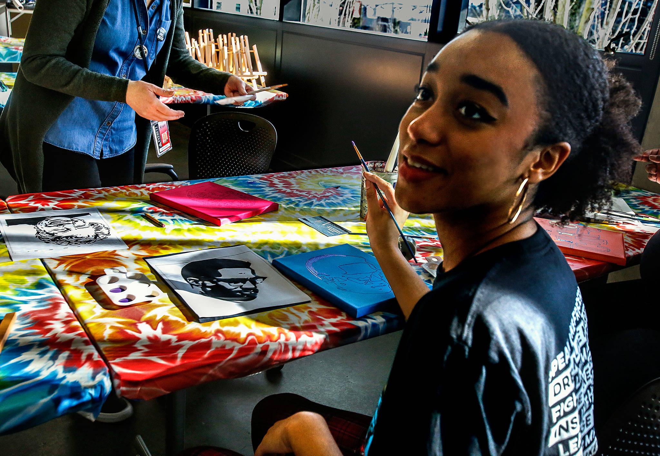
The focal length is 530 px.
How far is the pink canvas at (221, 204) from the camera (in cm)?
158.7
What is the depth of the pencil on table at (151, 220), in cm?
144.9
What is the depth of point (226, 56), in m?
4.953
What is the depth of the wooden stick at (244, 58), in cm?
503.5
